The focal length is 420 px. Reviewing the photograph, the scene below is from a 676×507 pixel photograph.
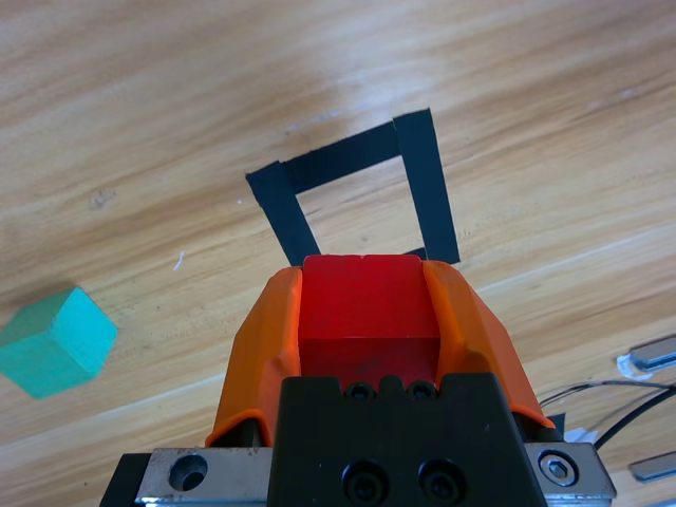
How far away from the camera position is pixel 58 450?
322 mm

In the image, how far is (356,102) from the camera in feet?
0.682

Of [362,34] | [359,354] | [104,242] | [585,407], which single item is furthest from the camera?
[585,407]

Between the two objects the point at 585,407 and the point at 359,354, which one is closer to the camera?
the point at 359,354

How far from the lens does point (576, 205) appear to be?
25.5cm

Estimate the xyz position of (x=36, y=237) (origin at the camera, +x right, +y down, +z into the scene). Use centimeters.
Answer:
(-16.6, -1.1, 22.7)

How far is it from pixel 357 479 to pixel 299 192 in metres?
0.185

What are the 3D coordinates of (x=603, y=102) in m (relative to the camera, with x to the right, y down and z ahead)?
(0.144, -0.083, 0.222)

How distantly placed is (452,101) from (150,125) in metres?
0.152

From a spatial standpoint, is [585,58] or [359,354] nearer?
[359,354]

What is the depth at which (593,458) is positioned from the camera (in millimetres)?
70

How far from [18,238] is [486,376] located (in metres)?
0.255

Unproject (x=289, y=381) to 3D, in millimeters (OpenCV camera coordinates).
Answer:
(-8, 22, 72)

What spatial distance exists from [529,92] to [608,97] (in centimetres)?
4.6

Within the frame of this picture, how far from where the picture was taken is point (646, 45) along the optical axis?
0.209 m

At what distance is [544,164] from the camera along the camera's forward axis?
0.238 m

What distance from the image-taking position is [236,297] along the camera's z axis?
0.864ft

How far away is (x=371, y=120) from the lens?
21.4cm

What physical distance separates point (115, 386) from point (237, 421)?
0.259m

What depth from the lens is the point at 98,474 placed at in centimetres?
34.3

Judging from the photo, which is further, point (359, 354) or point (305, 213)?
point (305, 213)

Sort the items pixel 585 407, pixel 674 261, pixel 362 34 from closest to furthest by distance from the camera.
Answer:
pixel 362 34
pixel 674 261
pixel 585 407

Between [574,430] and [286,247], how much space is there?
0.336 meters
